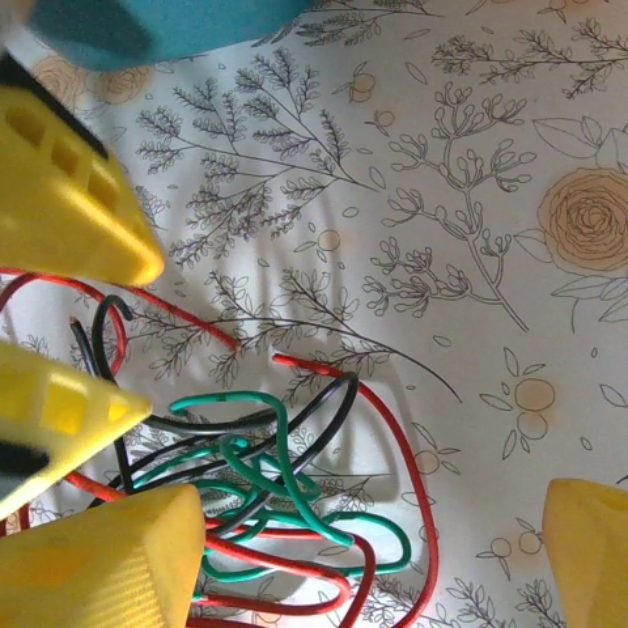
The up/down move of the end effector in its own frame that lines it up with the teal bin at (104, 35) is 88 millimetres up.
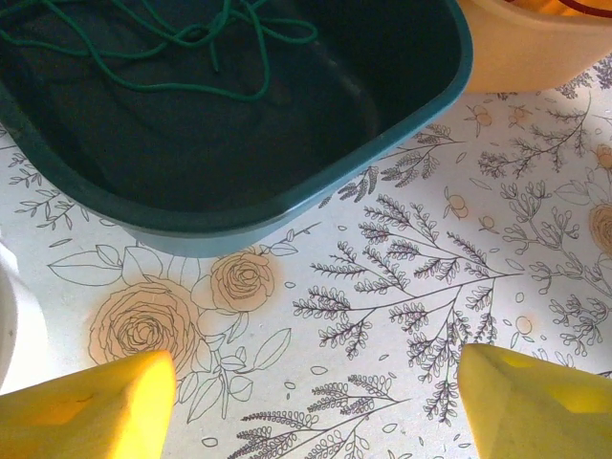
The up/down move of the end effector in its own frame that lines it up with the orange bin at (534, 45) is 74 millimetres up.
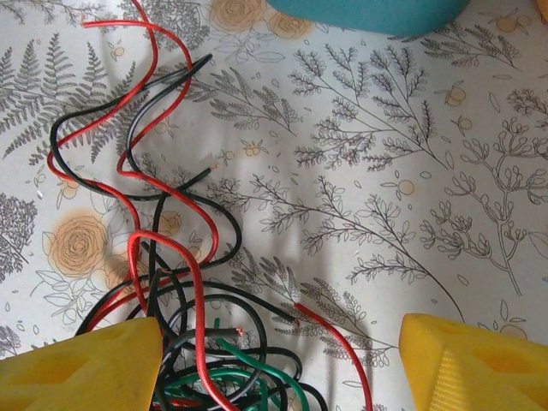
The up/down move of the end effector in its own frame that lines it up with the teal bin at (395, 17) is 90 millimetres up.
